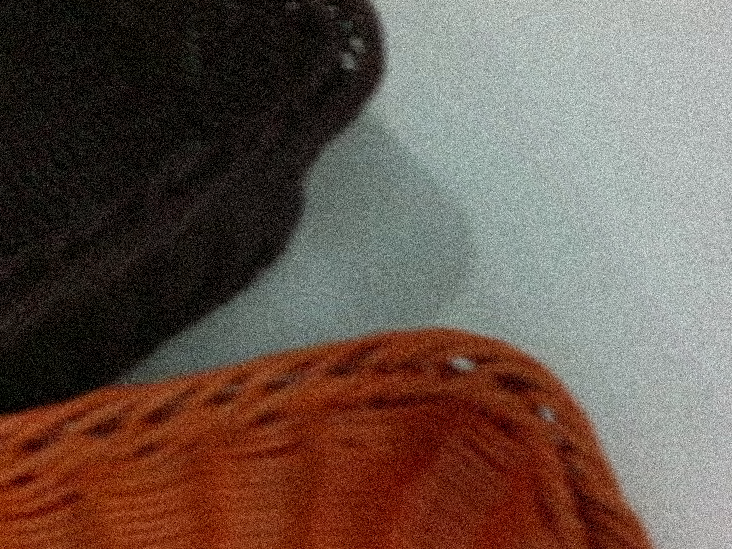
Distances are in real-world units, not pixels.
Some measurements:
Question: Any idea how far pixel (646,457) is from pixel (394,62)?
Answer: Roughly 178 mm.

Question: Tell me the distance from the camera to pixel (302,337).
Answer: Roughly 285 mm.

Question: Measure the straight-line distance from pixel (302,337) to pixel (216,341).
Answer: Roughly 29 mm.

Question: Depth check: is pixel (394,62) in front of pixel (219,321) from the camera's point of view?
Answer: No.

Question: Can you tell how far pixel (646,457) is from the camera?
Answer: Roughly 270 mm.

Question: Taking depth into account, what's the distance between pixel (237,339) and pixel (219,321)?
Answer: Roughly 9 mm.

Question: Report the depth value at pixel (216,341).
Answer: Roughly 285 mm.

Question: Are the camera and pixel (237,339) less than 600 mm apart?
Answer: Yes.

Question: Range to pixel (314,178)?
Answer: Roughly 313 mm.

